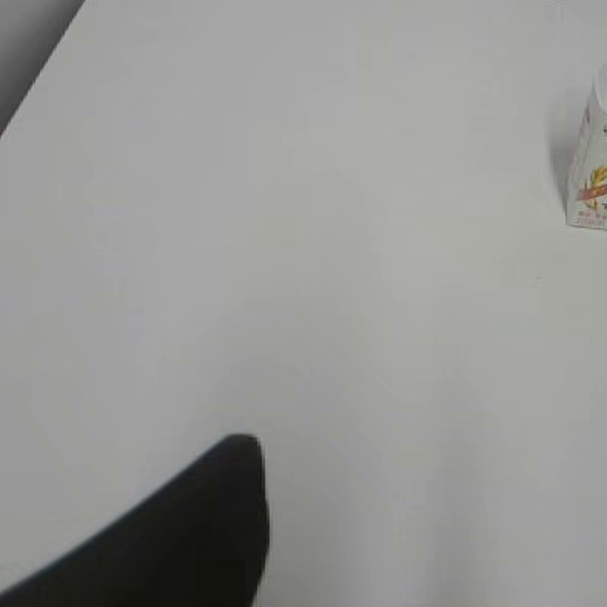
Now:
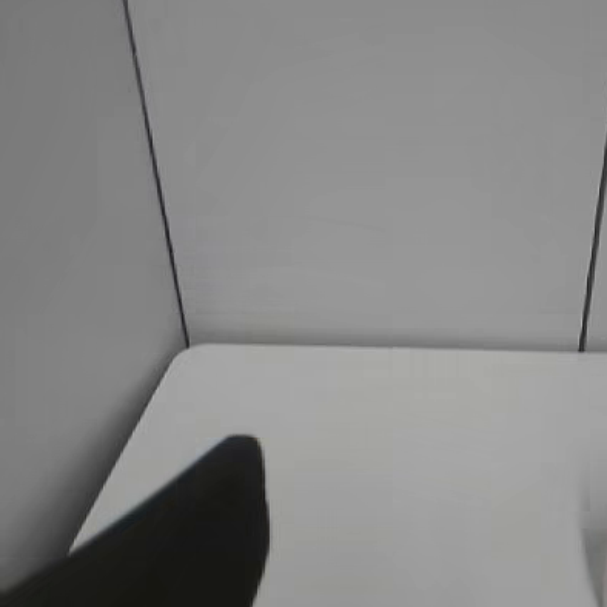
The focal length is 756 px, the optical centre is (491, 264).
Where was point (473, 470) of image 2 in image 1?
[440, 88]
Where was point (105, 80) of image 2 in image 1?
out of view
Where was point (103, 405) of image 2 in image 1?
out of view
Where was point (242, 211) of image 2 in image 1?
out of view
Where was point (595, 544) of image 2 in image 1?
[562, 155]
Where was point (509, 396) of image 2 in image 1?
[479, 27]
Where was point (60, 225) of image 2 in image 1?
out of view
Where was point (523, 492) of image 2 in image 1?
[491, 110]
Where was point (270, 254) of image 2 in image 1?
out of view
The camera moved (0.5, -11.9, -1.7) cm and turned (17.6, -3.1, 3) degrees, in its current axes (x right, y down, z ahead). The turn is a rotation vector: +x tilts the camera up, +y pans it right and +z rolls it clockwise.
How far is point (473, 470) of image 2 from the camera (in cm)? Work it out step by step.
In image 1: (440, 88)
Lens distortion: small
Corrected for the turn = (440, 88) rotated by (-17.6, 3.1, -3) degrees = (479, 325)
Shift in y = 325 - 470 = -145 px
Pixels from centre = 325 - 264 = 61 px
Depth = (focal length * move down - pixels from centre * move ahead) / shift = (756 * (-11.9) - 61 * (-1.7)) / (-145) = (-8996.4 - (-103.7)) / (-145) = -8892.7 / (-145) = 61.3 cm
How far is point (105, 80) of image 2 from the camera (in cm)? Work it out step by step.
In image 1: out of view, so can't triangulate
Depth by eye ≈ 60.9 cm
